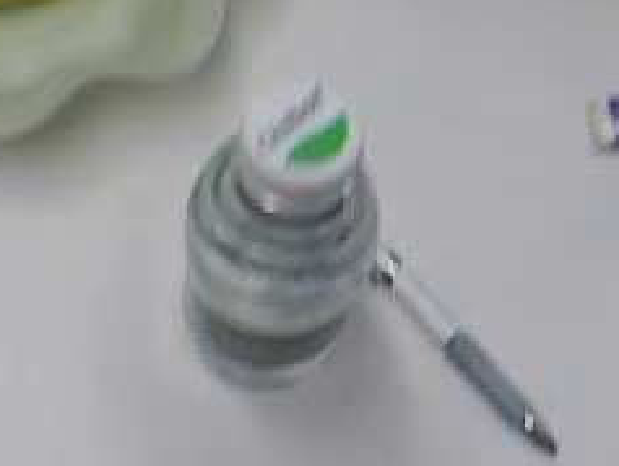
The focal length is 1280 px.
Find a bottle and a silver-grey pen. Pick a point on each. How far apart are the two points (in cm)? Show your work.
Bottle: at (284, 209), depth ≈ 32.7 cm
Silver-grey pen: at (394, 279), depth ≈ 48.3 cm
Gap across the image ≈ 5.1 cm
Depth gap = 48.3 − 32.7 = 15.6 cm
Total distance = √(gap across the image² + depth gap²) = √(5.1² + 15.6²) = 16.4 cm
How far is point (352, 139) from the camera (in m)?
0.323
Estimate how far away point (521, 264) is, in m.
0.489
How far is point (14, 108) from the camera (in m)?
0.477
